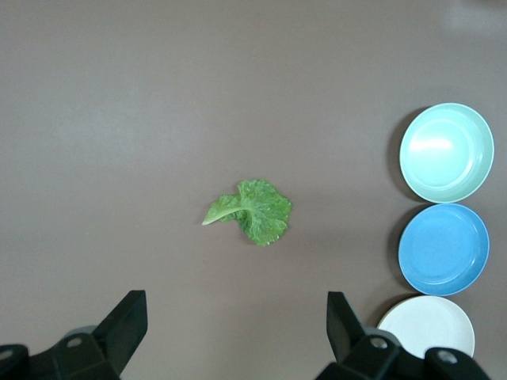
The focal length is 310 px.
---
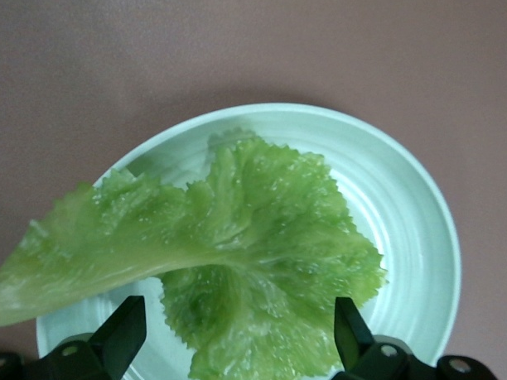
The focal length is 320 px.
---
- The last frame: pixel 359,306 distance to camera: 17.0cm
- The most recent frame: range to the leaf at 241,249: 13.9cm
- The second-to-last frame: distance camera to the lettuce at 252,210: 59.3cm
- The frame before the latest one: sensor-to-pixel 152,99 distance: 57.8cm
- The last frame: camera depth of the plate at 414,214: 16.0cm
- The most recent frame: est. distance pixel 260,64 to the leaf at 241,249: 8.6cm
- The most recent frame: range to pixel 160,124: 14.9cm
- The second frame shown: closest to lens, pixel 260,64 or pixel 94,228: Pixel 94,228
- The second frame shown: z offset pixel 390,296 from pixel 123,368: 4.8cm
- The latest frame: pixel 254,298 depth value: 14.4cm
